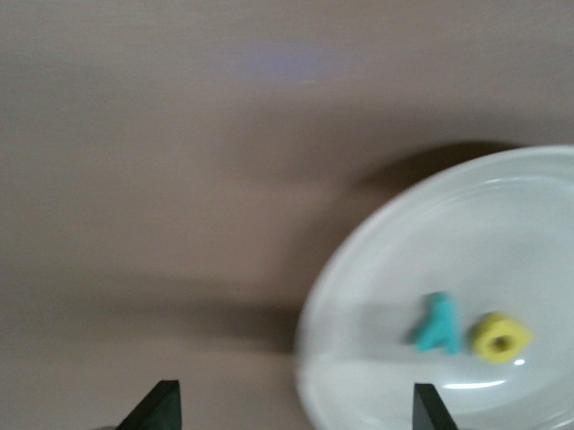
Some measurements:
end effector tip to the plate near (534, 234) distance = 12.9 centimetres.
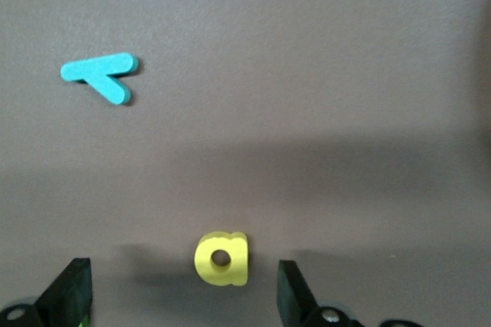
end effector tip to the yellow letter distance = 2.1 centimetres.
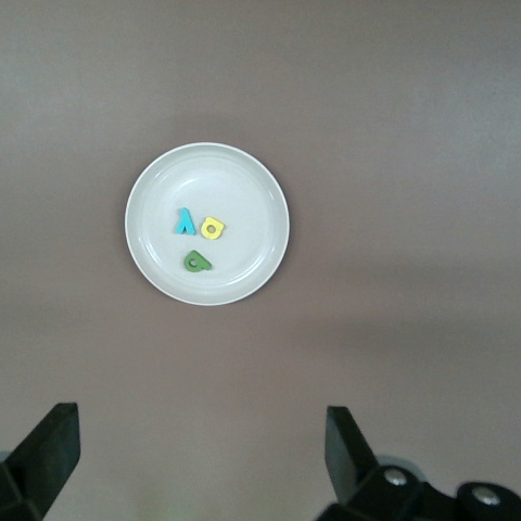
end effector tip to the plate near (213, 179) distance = 38.6 centimetres.
